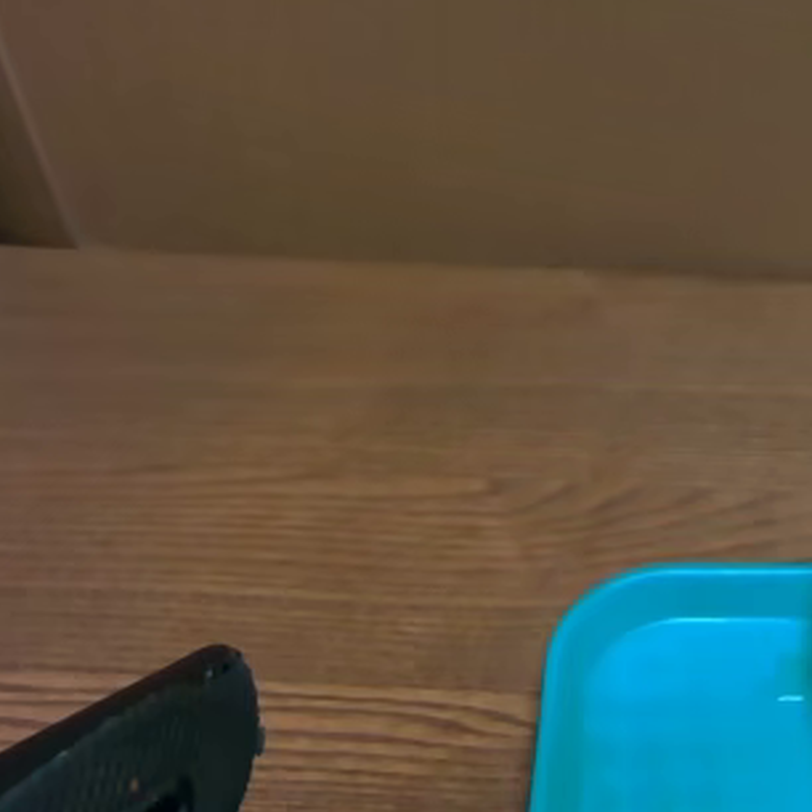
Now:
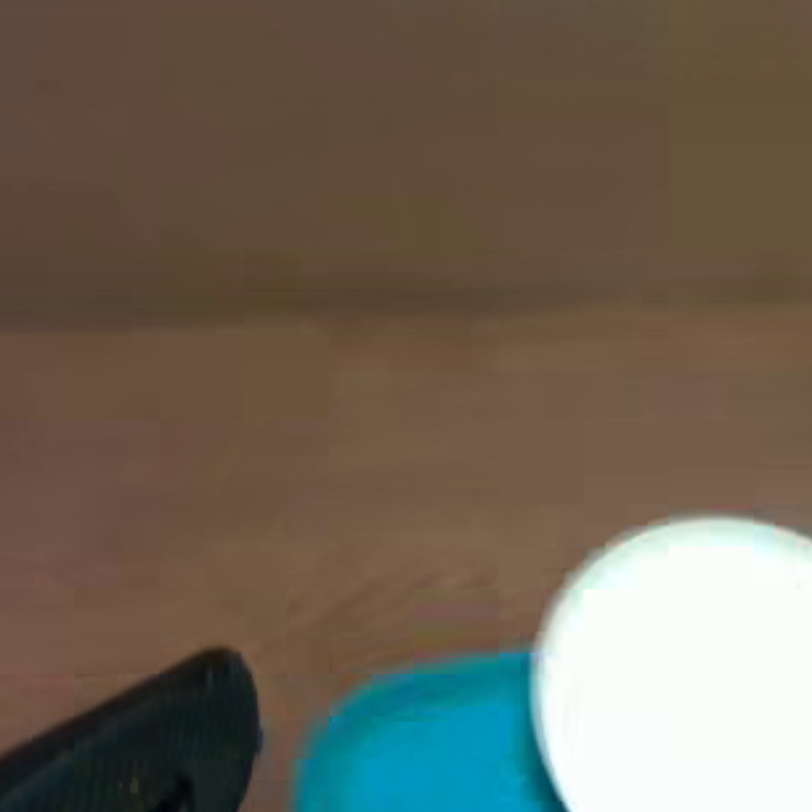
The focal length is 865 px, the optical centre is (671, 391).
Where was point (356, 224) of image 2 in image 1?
[641, 170]
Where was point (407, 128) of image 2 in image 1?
[702, 65]
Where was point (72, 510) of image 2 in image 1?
[354, 397]
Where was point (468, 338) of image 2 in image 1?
[741, 296]
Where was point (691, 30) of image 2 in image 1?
out of view
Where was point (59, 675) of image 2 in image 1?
[324, 525]
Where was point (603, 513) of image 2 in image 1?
out of view
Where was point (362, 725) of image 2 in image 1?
[623, 610]
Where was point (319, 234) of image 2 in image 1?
[604, 181]
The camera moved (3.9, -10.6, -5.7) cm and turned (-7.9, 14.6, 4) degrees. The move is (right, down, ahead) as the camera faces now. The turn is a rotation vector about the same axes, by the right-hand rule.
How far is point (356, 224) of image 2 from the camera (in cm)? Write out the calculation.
Match in image 1: (641, 170)
Lens distortion: small
Corrected for the turn = (641, 170) rotated by (7.9, -14.6, -4) degrees = (384, 34)
Shift in y = 34 - 224 = -190 px
Pixels from centre = 34 - 391 = -357 px
Depth = (focal length × move down - pixels from centre × move ahead) / shift = (865 × (-10.6) - (-357) × (-5.7)) / (-190) = (-9169 - 2034.9) / (-190) = -11203.9 / (-190) = 59.0 cm
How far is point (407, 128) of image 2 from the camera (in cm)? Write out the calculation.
Match in image 1: (702, 65)
Lens distortion: small
Corrected for the turn = (702, 65) rotated by (7.9, -14.6, -4) degrees = (443, -85)
Shift in y = -85 - 128 = -213 px
Pixels from centre = -85 - 391 = -476 px
Depth = (focal length × move down - pixels from centre × move ahead) / shift = (865 × (-10.6) - (-476) × (-5.7)) / (-213) = (-9169 - 2713.2) / (-213) = -11882.2 / (-213) = 55.8 cm
